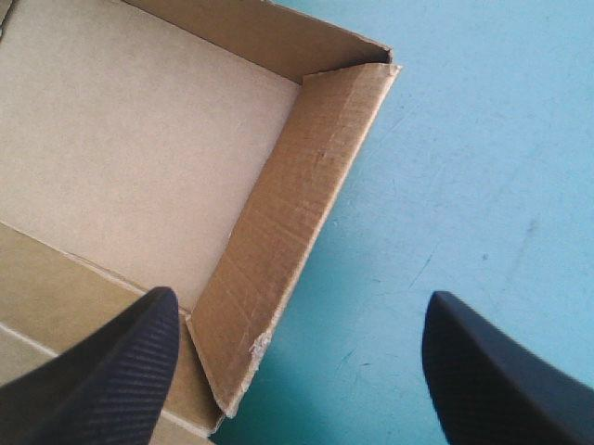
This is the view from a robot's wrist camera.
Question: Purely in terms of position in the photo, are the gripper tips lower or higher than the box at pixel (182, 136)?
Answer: Lower

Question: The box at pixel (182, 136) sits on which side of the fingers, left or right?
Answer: Left

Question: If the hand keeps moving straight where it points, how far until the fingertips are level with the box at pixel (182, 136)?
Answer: Approximately 209 millimeters

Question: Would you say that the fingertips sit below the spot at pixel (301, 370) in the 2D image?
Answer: No

